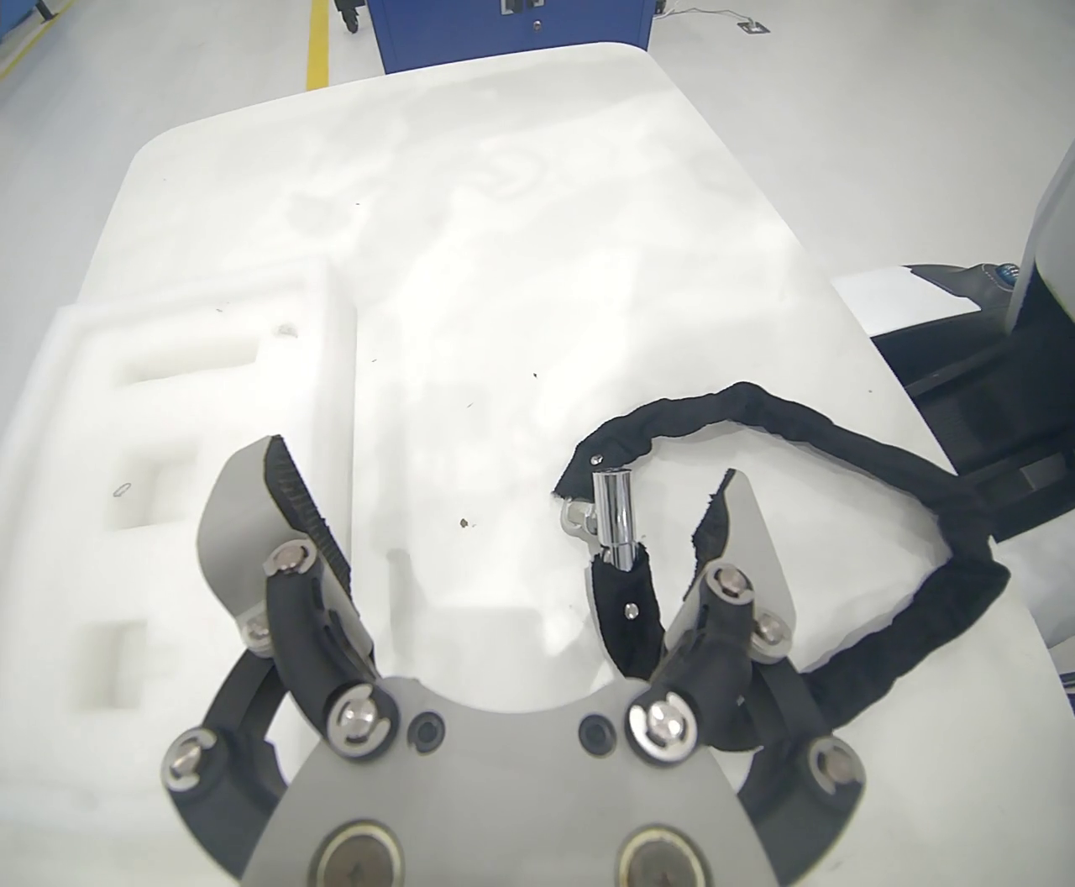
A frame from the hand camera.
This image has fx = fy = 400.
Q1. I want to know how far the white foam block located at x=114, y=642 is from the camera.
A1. 17.3 cm

